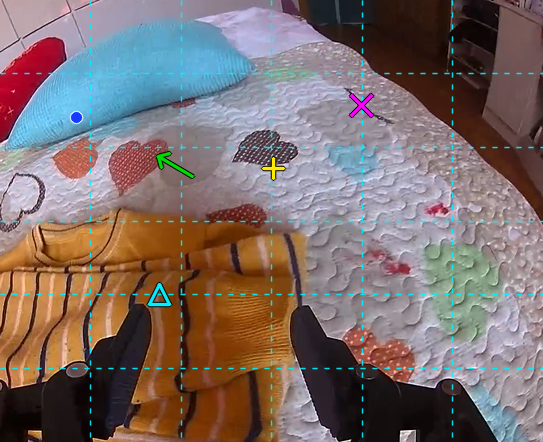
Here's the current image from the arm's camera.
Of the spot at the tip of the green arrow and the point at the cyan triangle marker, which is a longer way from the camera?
the spot at the tip of the green arrow
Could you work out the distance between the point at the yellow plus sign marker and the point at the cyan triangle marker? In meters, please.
0.188 metres
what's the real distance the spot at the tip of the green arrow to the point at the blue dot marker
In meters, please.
0.181 metres
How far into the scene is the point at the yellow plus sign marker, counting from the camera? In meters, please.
0.331 metres
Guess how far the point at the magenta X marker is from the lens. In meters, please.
0.395 metres
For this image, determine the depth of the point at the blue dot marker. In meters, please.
0.391 metres
